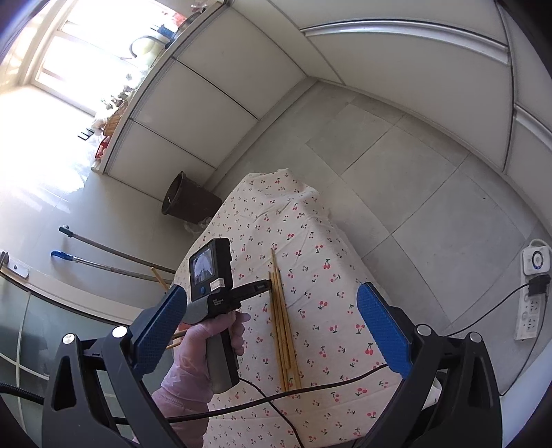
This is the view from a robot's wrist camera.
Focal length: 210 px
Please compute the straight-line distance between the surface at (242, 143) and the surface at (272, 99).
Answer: approx. 32.6 cm
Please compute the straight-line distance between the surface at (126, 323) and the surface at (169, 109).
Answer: approx. 103.4 cm
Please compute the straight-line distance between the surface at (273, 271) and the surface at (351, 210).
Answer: approx. 36.5 cm
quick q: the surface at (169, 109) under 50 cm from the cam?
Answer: no
